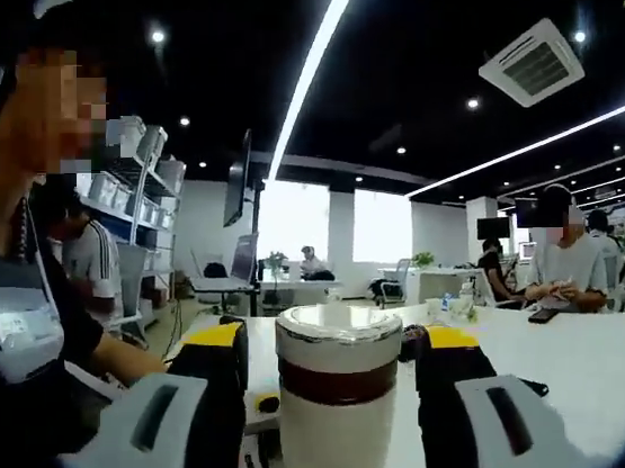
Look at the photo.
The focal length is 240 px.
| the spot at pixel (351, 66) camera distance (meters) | 2.04 |
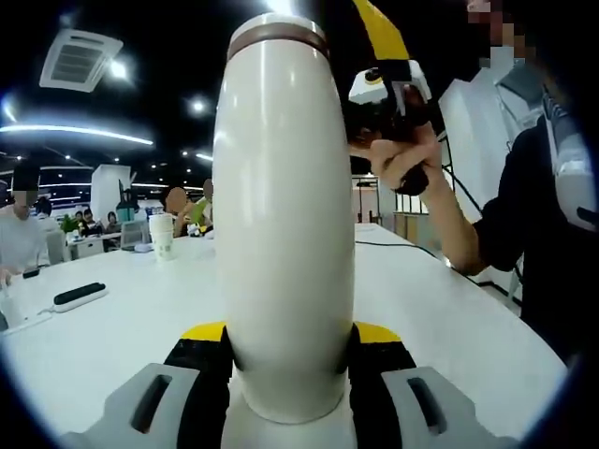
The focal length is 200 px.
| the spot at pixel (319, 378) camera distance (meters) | 0.08 |
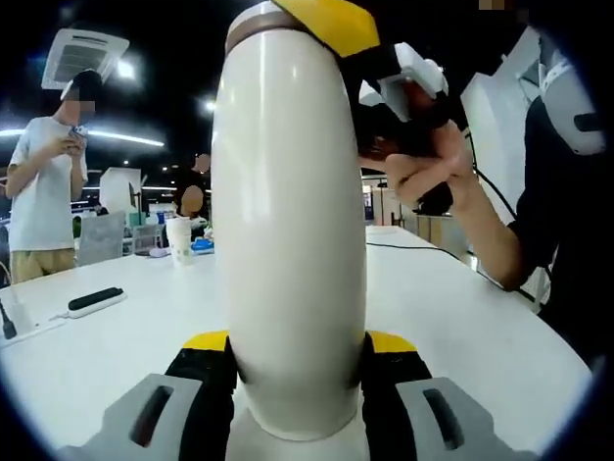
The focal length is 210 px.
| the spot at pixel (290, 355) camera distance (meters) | 0.07 |
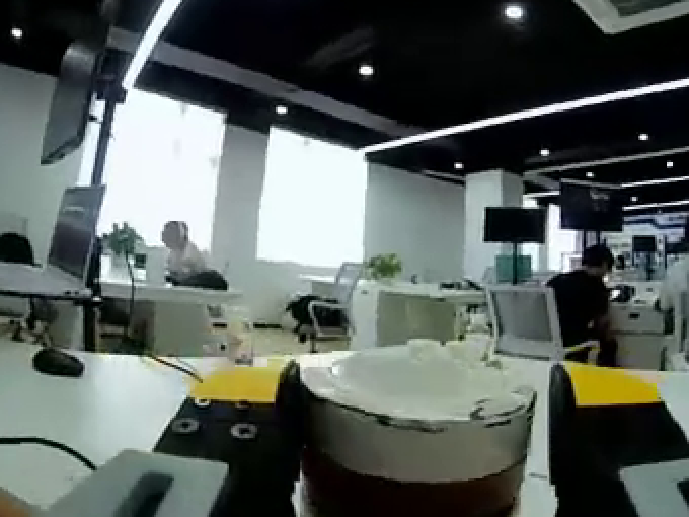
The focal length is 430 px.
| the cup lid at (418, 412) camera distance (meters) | 0.09 |
